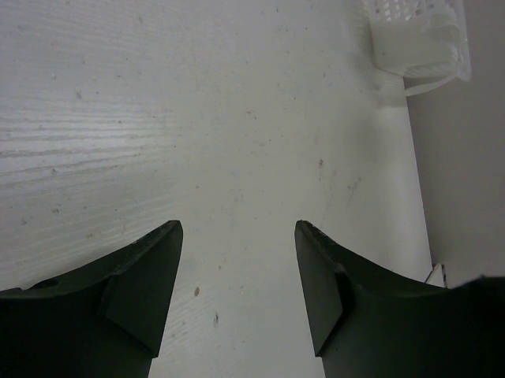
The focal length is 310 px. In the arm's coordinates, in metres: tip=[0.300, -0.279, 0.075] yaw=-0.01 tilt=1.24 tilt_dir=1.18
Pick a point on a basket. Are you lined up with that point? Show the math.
Basket: pixel (418, 35)
Where the gripper would land if lowered straight down: (165, 232)
Error right in the picture ≈ 0.325 m
Error up in the picture ≈ 0.278 m
Picture right, in the arm's axes = (cos(yaw), sin(yaw)) = (cos(-0.01), sin(-0.01)) = (1.000, -0.010)
Picture up, in the arm's axes = (-sin(yaw), cos(yaw)) = (0.010, 1.000)
Move = error right * picture right + error up * picture up = 0.325 * (1.000, -0.010) + 0.278 * (0.010, 1.000) = (0.328, 0.275) m
Goal = tip + move = (0.300, -0.279) + (0.328, 0.275) = (0.628, -0.004) m
Length of the move = sqrt(0.328^2 + 0.275^2) = 0.428 m
Lined up (within 0.02 m)? 0.428 >= 0.02, so no
